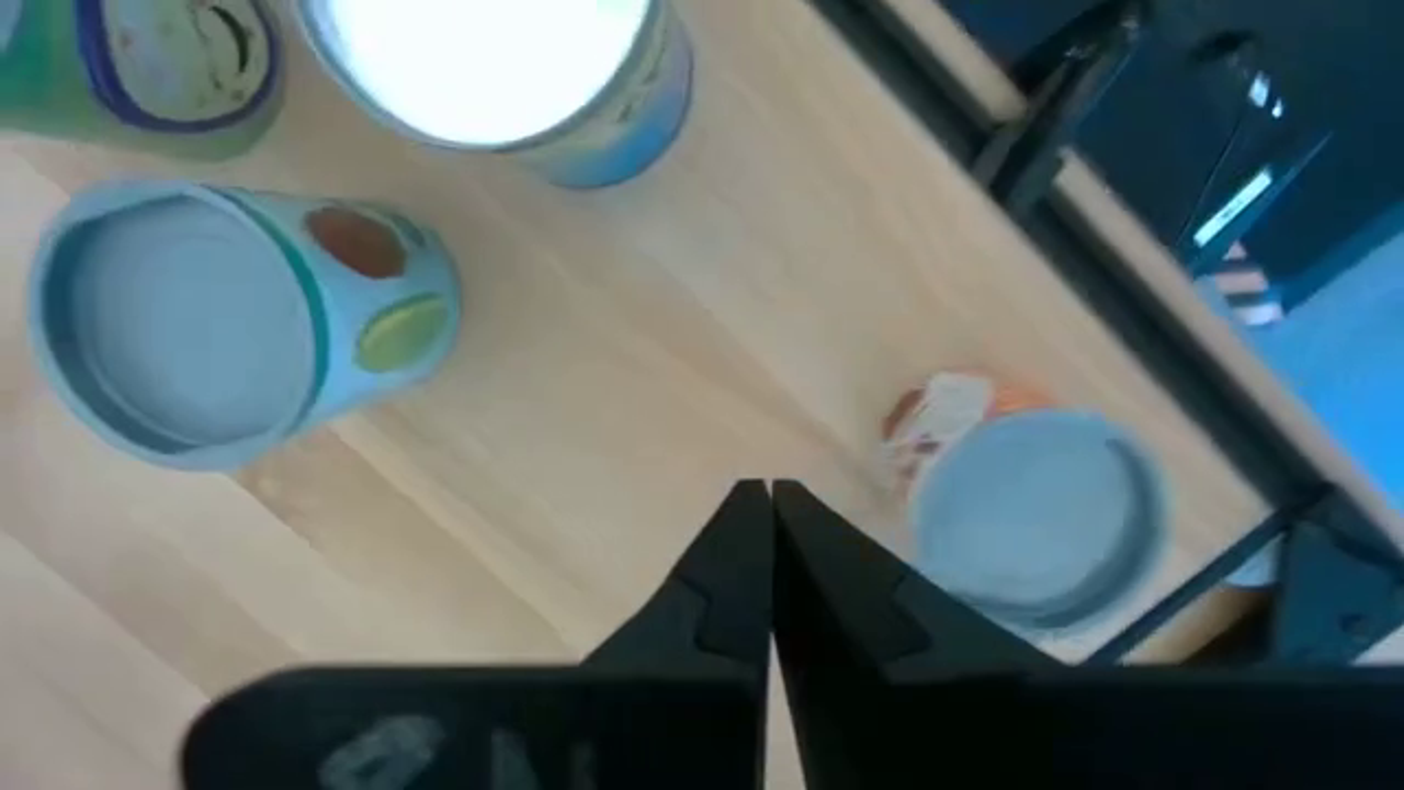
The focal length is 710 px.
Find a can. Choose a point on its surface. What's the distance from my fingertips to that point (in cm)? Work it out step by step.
Where the fingertips would meet: at (770, 513), depth: about 10.9 cm
Can: at (242, 310), depth: about 15.9 cm
Ahead = object depth - fingertip depth = 15.9 - 10.9 = 5.0 cm
Right of the fingertips: about -11.4 cm
Down from the fingertips: about -3.7 cm
Distance = sqrt(ahead^2 + right^2 + down^2) = sqrt(5.0^2 + (-11.4)^2 + (-3.7)^2) = 13.0 cm
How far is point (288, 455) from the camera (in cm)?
29.8
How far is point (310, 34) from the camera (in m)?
0.13
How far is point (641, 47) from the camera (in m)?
0.13
